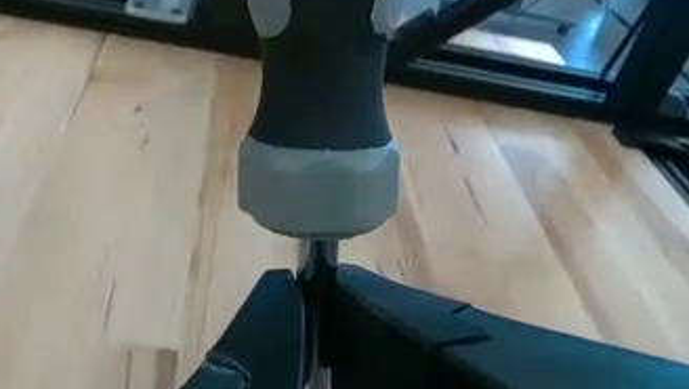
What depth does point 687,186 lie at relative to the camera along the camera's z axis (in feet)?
1.84

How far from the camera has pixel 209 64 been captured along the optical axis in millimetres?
532

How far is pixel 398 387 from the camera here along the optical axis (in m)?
0.07

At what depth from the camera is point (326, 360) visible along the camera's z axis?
0.308 feet

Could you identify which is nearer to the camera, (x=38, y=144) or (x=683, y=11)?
(x=38, y=144)

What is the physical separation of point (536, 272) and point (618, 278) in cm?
5.5

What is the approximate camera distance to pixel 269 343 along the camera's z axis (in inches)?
3.03

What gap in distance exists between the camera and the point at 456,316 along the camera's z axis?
0.07 m

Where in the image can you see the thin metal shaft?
(309, 251)

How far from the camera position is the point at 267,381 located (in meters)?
0.07

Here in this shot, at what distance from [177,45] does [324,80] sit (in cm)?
48.1

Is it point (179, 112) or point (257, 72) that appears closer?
point (179, 112)

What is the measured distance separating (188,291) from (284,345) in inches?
10.21

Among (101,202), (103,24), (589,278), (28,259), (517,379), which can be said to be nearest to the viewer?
(517,379)

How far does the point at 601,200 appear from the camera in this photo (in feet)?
1.67

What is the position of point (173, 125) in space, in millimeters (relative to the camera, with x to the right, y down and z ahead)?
(-115, -46, 444)

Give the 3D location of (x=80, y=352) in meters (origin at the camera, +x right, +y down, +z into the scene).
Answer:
(-0.112, 0.067, 0.277)

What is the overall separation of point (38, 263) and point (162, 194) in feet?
0.29
